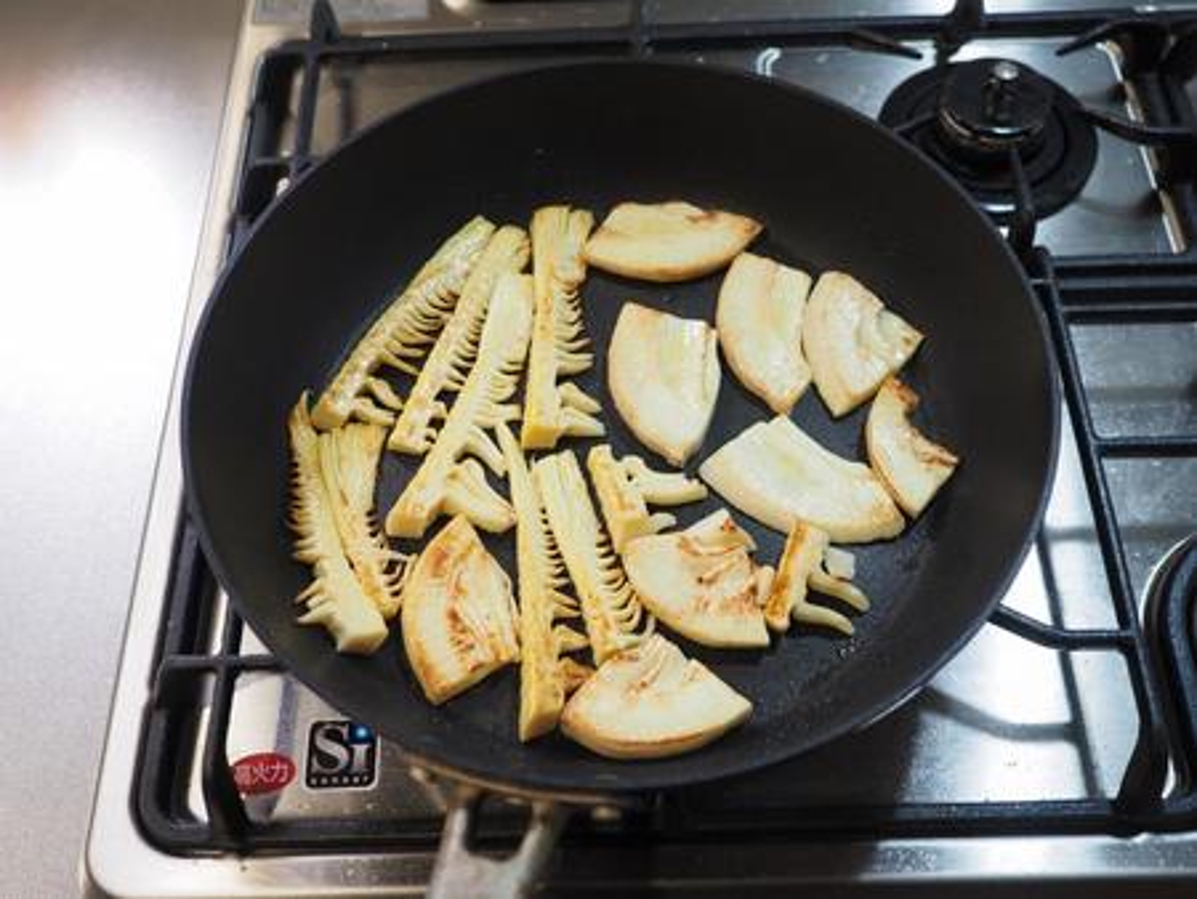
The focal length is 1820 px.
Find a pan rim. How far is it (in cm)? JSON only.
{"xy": [645, 770], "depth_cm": 53.0}
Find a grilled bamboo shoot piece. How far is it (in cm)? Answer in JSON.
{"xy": [541, 605], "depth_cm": 57.3}
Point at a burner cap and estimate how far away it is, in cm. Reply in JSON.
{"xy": [996, 128], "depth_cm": 63.7}
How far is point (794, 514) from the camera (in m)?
0.60
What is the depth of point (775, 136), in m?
0.67
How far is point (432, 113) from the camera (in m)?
0.66
